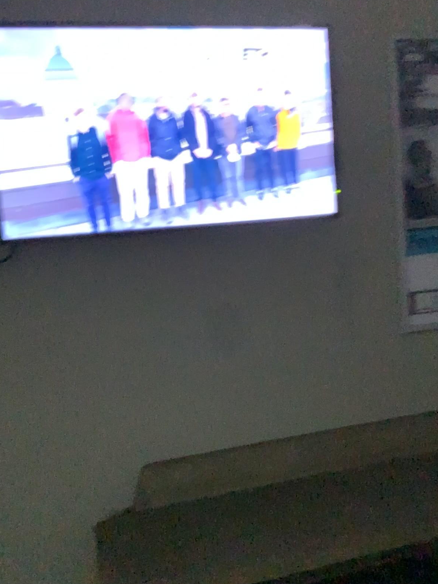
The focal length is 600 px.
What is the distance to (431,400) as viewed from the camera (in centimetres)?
256

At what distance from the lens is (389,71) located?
2.39 meters

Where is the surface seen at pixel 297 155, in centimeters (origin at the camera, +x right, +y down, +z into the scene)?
(30, -52, 224)

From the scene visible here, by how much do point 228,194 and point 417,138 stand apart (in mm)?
873

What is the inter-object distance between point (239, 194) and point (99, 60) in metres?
0.67

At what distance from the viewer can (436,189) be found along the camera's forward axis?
2483mm

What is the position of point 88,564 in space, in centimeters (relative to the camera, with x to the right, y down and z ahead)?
(-48, 101, 223)

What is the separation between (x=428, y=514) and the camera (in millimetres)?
1999

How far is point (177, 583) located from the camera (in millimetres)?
1822

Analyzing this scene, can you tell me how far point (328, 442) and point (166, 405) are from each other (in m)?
0.68

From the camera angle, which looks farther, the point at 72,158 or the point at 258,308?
the point at 258,308

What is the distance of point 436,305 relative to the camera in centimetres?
253

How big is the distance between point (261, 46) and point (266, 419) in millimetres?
1434

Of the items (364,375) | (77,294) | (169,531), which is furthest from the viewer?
(364,375)

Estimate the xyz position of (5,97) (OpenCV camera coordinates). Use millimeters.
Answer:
(-720, -657, 2010)

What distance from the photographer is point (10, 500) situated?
7.13ft

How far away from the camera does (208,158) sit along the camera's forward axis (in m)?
2.17

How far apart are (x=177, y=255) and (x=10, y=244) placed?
590 mm

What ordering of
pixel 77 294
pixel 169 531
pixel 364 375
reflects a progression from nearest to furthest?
pixel 169 531, pixel 77 294, pixel 364 375

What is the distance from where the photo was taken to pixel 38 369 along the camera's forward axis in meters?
2.15

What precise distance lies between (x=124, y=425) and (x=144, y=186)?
890mm

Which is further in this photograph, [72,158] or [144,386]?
[144,386]
